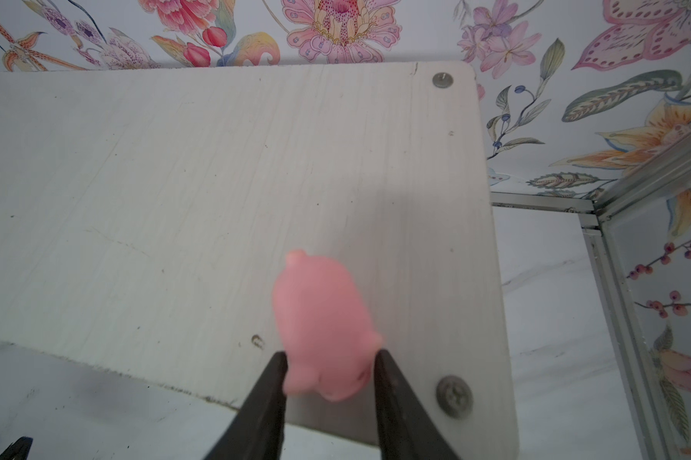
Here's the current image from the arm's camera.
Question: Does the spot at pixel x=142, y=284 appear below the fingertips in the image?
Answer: No

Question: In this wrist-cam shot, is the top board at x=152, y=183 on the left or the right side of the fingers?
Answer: Left

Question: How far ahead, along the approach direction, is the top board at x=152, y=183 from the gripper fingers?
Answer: 9.0 centimetres

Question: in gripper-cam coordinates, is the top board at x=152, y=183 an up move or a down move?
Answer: Up

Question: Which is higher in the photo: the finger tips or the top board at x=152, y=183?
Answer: The top board at x=152, y=183

